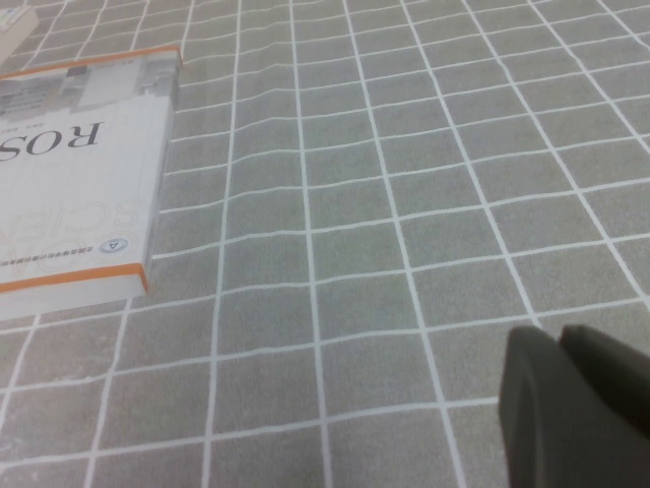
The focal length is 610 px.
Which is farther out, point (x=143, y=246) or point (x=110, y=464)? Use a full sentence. For point (x=143, y=246) versus point (x=110, y=464), the deeper object is point (x=143, y=246).
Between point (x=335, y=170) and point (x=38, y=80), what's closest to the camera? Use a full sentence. Measured from the camera, the closer of point (x=335, y=170) and point (x=38, y=80) is point (x=335, y=170).
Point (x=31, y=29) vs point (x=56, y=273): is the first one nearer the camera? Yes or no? No
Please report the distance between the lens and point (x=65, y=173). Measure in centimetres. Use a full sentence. Point (x=65, y=173) is at a depth of 36.4 cm.
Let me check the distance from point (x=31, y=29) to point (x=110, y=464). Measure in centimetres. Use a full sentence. Point (x=31, y=29) and point (x=110, y=464) sit about 48.3 cm from each other.
